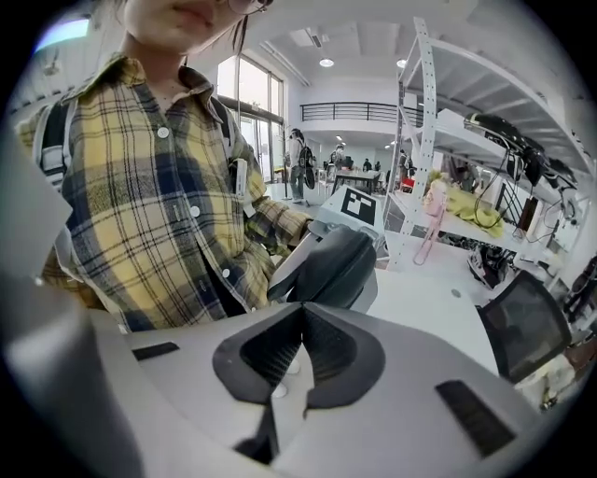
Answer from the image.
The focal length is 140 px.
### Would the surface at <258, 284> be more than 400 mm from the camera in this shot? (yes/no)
no

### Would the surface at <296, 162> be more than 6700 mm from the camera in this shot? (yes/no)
no

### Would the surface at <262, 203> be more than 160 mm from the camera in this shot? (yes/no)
yes

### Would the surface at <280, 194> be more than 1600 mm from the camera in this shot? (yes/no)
yes

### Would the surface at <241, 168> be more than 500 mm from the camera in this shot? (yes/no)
no

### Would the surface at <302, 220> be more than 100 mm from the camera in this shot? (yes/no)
yes

